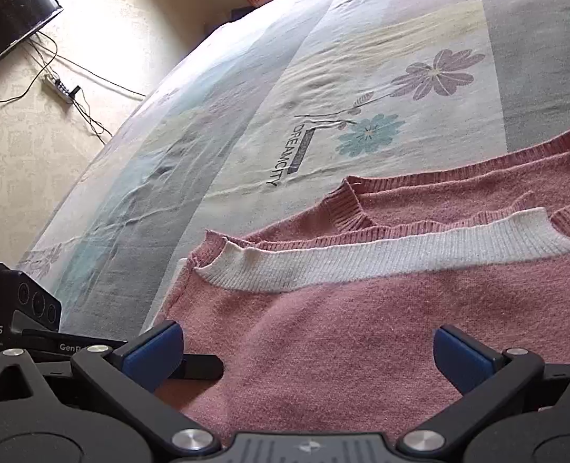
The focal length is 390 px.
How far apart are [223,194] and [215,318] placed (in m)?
0.179

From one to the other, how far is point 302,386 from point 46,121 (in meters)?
1.907

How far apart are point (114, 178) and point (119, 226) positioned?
0.932 feet

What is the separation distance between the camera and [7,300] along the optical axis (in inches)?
9.70

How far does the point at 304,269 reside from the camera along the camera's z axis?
29.7cm

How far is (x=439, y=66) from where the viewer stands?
15.03 inches

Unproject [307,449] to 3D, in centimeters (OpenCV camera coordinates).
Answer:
(0.3, 3.5, 5.7)

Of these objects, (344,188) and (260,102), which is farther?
(260,102)

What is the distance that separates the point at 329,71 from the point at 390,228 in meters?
0.338

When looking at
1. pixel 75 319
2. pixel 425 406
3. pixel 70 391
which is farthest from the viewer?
pixel 75 319

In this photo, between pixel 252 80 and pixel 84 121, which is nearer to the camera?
pixel 252 80

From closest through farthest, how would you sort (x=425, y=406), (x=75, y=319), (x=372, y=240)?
(x=425, y=406), (x=372, y=240), (x=75, y=319)

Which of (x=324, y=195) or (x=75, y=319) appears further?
(x=75, y=319)

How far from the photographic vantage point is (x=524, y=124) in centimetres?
25.7

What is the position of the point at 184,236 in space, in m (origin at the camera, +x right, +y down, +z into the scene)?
(-0.115, 0.006, 0.442)

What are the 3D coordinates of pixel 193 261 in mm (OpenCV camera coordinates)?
(-91, 29, 384)

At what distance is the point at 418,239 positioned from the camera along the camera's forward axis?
24.7 centimetres

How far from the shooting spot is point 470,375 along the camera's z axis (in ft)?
0.328

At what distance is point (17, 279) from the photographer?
0.262m

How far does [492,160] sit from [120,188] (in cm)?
68.5

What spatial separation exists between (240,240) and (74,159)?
1.717 m

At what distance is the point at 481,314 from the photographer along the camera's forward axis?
186mm

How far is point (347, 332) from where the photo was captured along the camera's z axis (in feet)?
0.753
